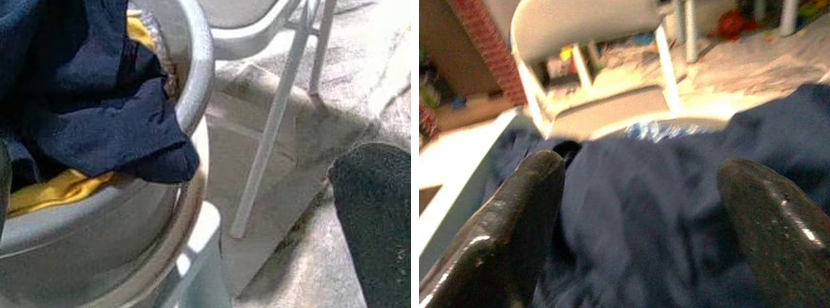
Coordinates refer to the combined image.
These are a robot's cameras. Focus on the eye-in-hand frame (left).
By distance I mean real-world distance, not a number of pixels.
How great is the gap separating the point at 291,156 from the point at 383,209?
95.6 cm

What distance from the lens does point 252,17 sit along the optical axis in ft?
2.164

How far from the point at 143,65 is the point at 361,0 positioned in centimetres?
120.6

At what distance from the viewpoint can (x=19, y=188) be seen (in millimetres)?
256

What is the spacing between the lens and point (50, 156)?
0.253 meters

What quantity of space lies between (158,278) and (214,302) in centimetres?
38.2

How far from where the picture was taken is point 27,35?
23.7 cm

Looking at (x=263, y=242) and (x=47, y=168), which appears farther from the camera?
(x=263, y=242)

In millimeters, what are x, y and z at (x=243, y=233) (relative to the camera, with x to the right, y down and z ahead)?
(65, 143, 926)

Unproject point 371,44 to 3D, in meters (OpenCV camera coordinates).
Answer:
(0.382, -0.256, 1.244)

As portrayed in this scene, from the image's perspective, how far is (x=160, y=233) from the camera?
0.390m

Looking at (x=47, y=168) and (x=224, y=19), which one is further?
(x=224, y=19)

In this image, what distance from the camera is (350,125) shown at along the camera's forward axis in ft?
3.564

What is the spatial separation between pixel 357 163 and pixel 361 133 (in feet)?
3.325

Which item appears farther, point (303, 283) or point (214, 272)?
point (303, 283)

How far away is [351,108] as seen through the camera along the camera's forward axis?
111.6 cm

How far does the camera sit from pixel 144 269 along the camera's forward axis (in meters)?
0.382

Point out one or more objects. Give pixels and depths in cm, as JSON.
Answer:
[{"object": "smooth grey plastic basin", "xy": [176, 47], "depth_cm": 39.8}]
